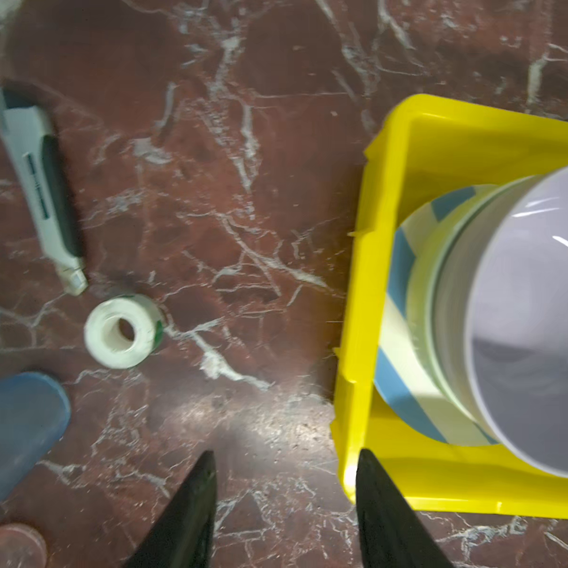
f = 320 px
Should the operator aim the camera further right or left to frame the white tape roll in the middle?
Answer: left
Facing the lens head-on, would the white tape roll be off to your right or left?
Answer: right
